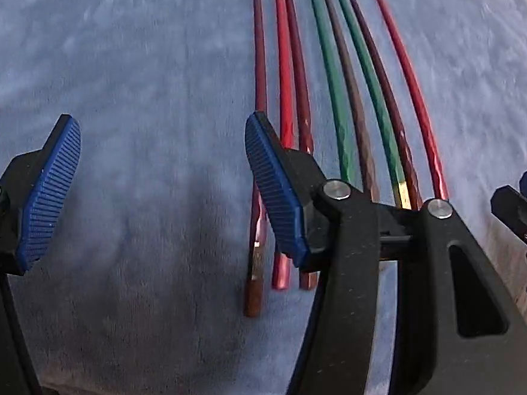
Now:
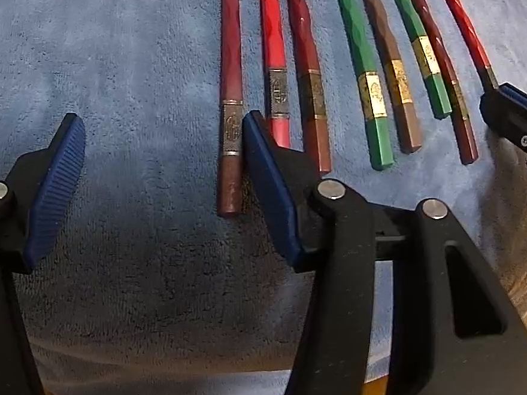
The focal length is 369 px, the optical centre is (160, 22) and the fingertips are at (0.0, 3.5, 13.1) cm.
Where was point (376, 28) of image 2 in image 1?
[365, 181]
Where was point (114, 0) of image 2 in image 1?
[173, 163]
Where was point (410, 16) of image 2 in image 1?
[395, 166]
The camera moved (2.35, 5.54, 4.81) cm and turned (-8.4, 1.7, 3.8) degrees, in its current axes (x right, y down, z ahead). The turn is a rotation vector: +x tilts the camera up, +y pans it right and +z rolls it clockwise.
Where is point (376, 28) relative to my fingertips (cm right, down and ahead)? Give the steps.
Same point in image 1: (365, 181)
Lens distortion: too large to triangulate
Depth by eye ≈ 14.5 cm
Right of the camera ≈ 9.7 cm
Down from the camera ≈ 0.3 cm
Offset = (right, down, depth) − fingertips = (9.7, 0.3, 14.5) − (0.0, 3.5, 13.1) = (9.7, -3.2, 1.4) cm
Would closing now pinch that exact spot? no
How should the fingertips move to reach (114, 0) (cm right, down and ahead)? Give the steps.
Same point in image 1: (173, 163)
Lens distortion: too large to triangulate
Depth by eye ≈ 14.7 cm
Right of the camera = (x − centre x) × depth / focal length = (114 − 160) × 14.7 / 369 = -1.8 cm
Down from the camera = (y − centre y) × depth / focal length = (0 − 22) × 14.7 / 369 = -0.9 cm
Offset = (right, down, depth) − fingertips = (-1.8, -0.9, 14.7) − (0.0, 3.5, 13.1) = (-1.8, -4.4, 1.6) cm
Would closing now pinch that exact spot? no
